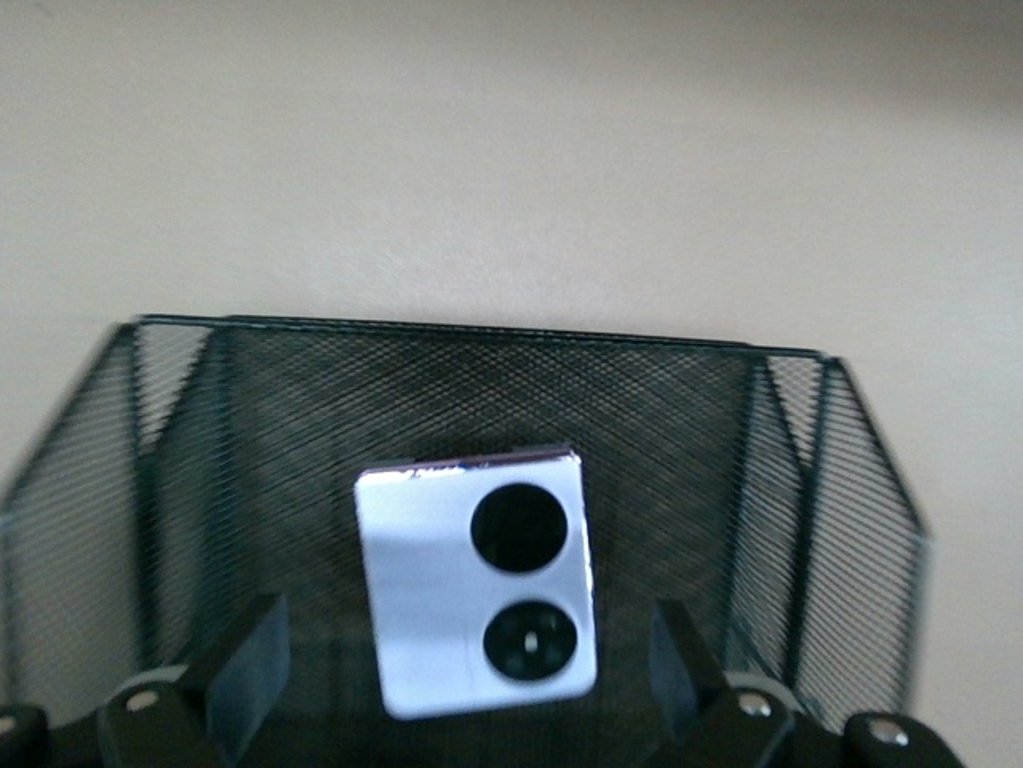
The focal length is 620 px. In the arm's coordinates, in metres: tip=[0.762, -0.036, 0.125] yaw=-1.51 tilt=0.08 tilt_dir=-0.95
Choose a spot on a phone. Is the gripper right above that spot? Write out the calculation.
Phone: at (475, 581)
Going straight down, the gripper lands at: (472, 559)
Error right in the picture ≈ 0.001 m
Error up in the picture ≈ -0.007 m
Picture right, in the arm's axes = (cos(yaw), sin(yaw)) = (cos(-1.51), sin(-1.51)) = (0.061, -0.998)
Picture up, in the arm's axes = (-sin(yaw), cos(yaw)) = (0.998, 0.061)
Move = error right × picture right + error up × picture up = 0.001 × (0.061, -0.998) + (-0.007) × (0.998, 0.061) = (-0.007, -0.001) m
New position = tip + move = (0.762, -0.036) + (-0.007, -0.001) = (0.755, -0.037) m
Distance to move = √((-0.007)² + (-0.001)²) = 0.007 m
Lined up (within 0.02 m)? 0.007 < 0.02, so yes
